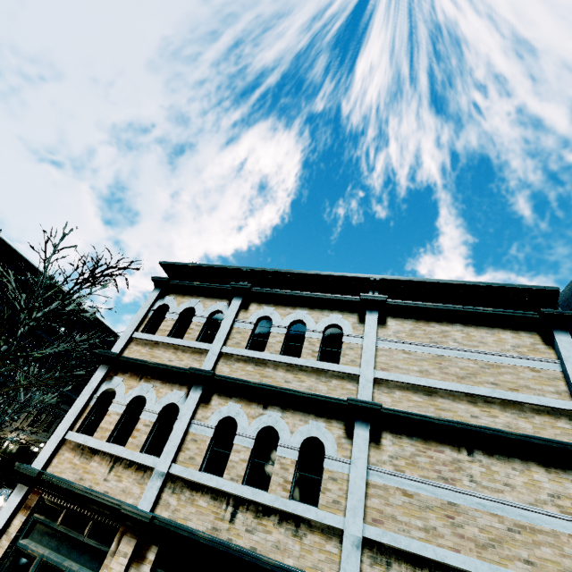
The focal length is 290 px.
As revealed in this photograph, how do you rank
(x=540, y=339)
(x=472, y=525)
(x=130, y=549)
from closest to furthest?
1. (x=472, y=525)
2. (x=130, y=549)
3. (x=540, y=339)

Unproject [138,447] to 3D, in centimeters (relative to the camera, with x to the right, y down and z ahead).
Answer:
(-335, 365, 648)

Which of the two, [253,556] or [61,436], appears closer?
[253,556]

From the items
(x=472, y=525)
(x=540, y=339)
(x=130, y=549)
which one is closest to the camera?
(x=472, y=525)

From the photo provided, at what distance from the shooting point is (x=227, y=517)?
5.35 meters

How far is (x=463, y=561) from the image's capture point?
4.40 metres

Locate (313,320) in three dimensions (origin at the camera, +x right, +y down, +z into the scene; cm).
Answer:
(75, 94, 783)

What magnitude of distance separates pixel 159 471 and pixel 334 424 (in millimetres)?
3766

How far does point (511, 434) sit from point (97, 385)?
942cm

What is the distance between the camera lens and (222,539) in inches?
203

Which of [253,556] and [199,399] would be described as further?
[199,399]

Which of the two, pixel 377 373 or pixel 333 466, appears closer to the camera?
pixel 333 466

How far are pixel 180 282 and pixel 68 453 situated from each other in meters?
5.16

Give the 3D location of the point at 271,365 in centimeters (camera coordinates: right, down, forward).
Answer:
(-37, 201, 719)

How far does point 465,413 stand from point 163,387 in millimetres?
6944

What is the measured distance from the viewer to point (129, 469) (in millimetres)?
6199

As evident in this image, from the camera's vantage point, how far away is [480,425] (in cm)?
539

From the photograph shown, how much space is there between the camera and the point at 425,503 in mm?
4973

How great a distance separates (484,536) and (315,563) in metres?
2.76

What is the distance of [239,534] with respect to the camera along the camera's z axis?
5.15 m

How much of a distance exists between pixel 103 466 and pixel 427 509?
262 inches

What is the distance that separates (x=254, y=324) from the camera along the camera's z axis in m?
8.09

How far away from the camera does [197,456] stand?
6129mm
